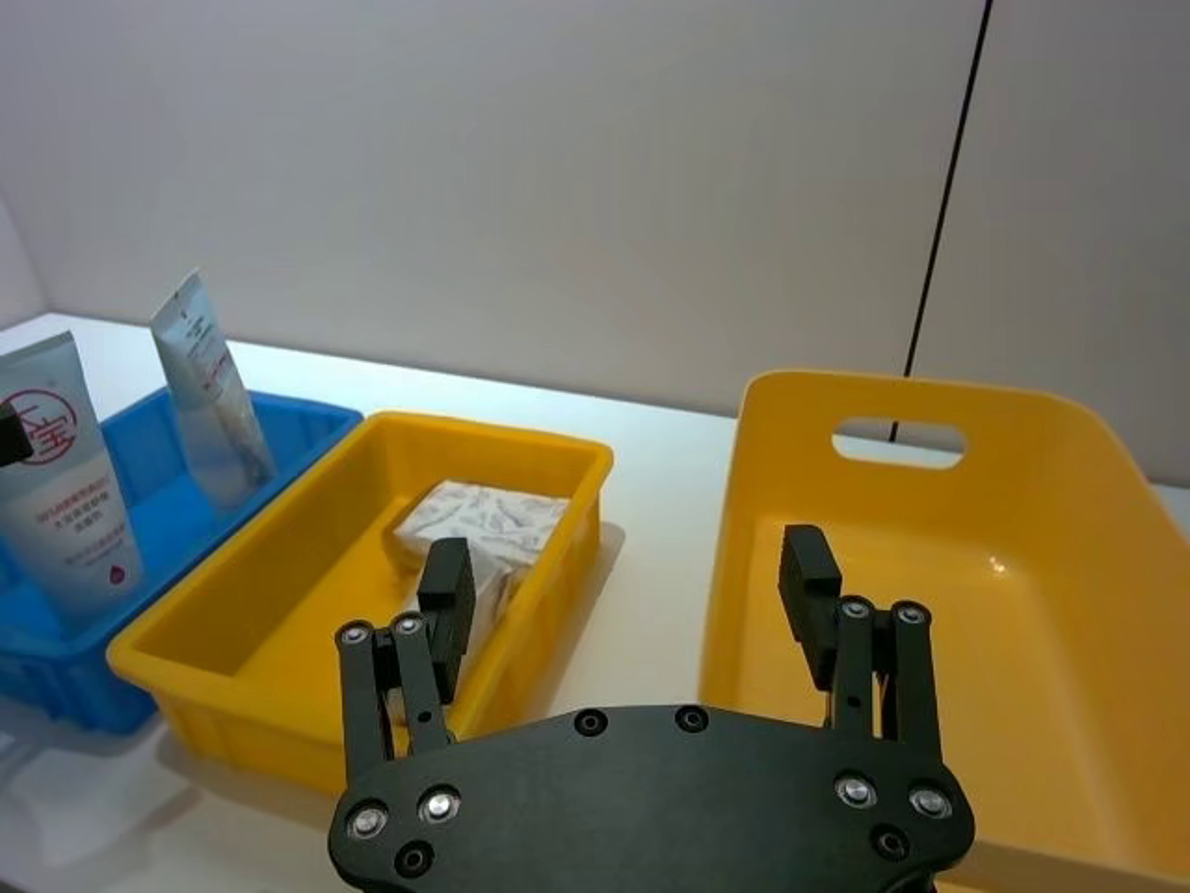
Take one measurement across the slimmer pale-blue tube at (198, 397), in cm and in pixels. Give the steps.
Real span ~ 4.3 cm
Edge pixels: (175, 407), (241, 381)
Span in pixels = sqrt((241 - 175)**2 + (407 - 381)**2) = 71 px
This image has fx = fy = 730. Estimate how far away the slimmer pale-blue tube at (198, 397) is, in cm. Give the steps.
Distance from the camera = focal length * real span / span in pixels = 730 * 4.3 / 71 = 44.2 cm
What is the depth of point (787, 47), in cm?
44.8
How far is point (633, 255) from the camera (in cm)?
56.8
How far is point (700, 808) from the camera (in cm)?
10.4
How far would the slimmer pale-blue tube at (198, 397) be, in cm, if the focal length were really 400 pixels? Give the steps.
Distance from the camera = focal length * real span / span in pixels = 400 * 4.3 / 71 = 24.2 cm
